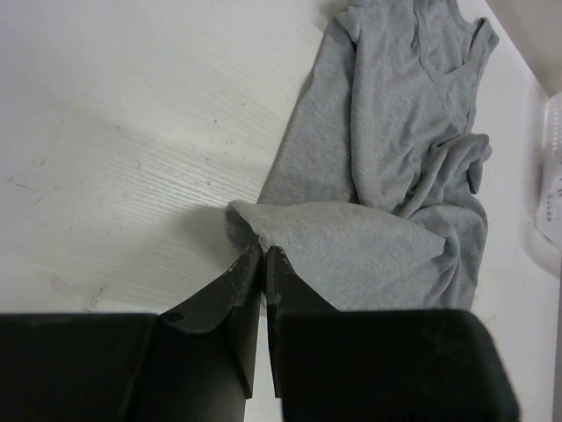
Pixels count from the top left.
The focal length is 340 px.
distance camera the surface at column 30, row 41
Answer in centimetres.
Depth: 18.6 centimetres.

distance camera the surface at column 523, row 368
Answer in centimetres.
Depth: 55.9 centimetres.

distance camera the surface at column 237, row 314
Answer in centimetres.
Depth: 8.0 centimetres.

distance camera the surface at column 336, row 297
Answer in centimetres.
Depth: 28.9 centimetres.

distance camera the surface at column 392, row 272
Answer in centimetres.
Depth: 32.7 centimetres.

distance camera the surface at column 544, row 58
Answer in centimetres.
Depth: 62.4 centimetres.

